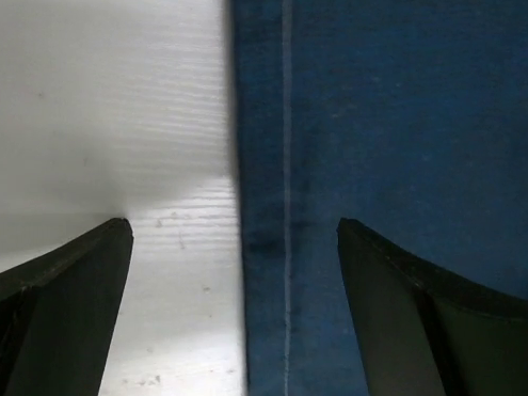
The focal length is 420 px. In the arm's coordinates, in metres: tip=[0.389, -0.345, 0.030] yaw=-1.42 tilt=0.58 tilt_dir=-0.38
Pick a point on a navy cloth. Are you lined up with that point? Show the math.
Navy cloth: pixel (422, 116)
Going straight down, the gripper lands at: (225, 214)
Error right in the image ≈ 0.082 m
Error up in the image ≈ 0.032 m
Image right, in the arm's axes = (cos(yaw), sin(yaw)) = (cos(-1.42), sin(-1.42)) = (0.150, -0.989)
Image up, in the arm's axes = (-sin(yaw), cos(yaw)) = (0.989, 0.150)
Move = error right · image right + error up · image up = 0.082 · (0.150, -0.989) + 0.032 · (0.989, 0.150) = (0.044, -0.076) m
Goal = tip + move = (0.389, -0.345) + (0.044, -0.076) = (0.433, -0.421) m
Distance to move = √(0.044² + (-0.076)²) = 0.088 m
Lined up (within 0.02 m)? 0.088 ≥ 0.02, so no
